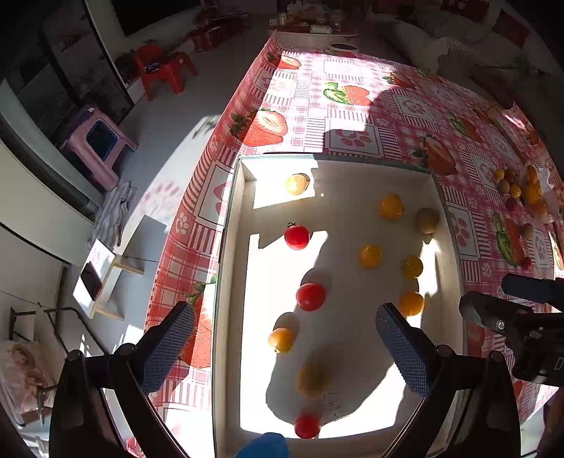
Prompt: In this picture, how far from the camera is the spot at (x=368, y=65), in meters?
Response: about 0.354m

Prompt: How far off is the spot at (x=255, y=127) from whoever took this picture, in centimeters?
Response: about 25.8cm

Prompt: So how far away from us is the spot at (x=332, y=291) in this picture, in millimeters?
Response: about 179mm

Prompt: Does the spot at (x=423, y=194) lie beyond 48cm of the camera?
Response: no

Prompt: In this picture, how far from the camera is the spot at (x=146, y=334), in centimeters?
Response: about 7.1cm

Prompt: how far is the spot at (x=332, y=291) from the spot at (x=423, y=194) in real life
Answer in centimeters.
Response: about 15.4cm

